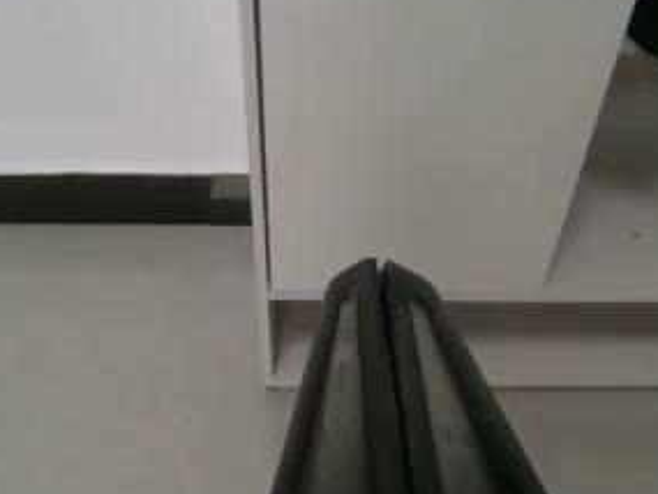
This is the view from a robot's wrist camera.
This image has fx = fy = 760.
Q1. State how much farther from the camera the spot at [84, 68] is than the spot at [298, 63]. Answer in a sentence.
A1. Seen from the camera, the spot at [84, 68] lies further off than the spot at [298, 63] by about 11.5 inches.

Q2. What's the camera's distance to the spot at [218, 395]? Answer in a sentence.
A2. The scene depth at the spot at [218, 395] is 29.0 inches.

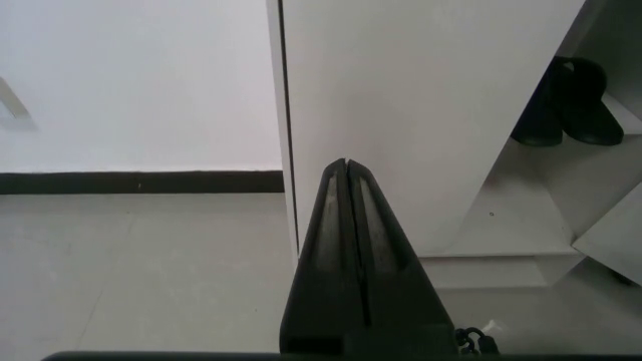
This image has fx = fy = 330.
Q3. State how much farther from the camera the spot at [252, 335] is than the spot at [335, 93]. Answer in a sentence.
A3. Seen from the camera, the spot at [252, 335] lies further off than the spot at [335, 93] by about 10.8 inches.

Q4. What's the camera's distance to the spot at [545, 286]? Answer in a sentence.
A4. The scene depth at the spot at [545, 286] is 24.4 inches.

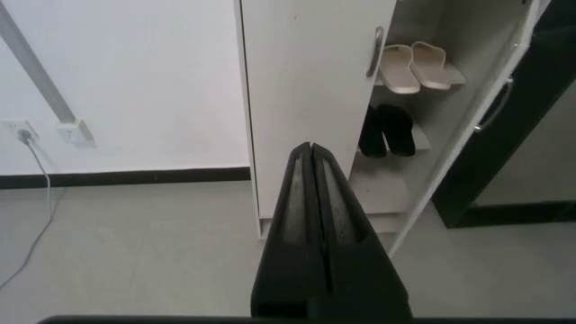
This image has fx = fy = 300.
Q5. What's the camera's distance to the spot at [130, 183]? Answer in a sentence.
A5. The scene depth at the spot at [130, 183] is 42.3 inches.

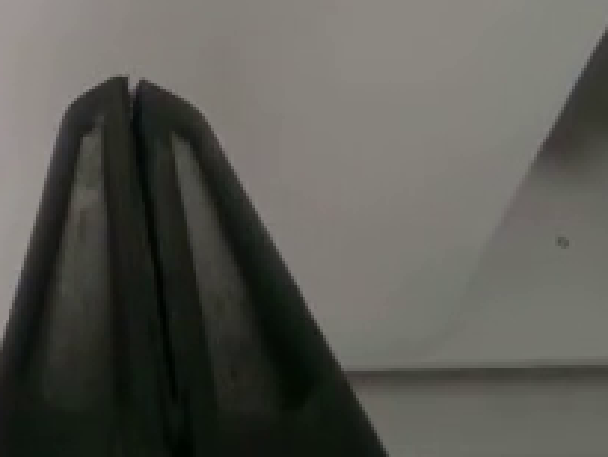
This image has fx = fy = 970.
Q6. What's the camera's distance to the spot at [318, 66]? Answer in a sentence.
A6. The scene depth at the spot at [318, 66] is 14.3 inches.

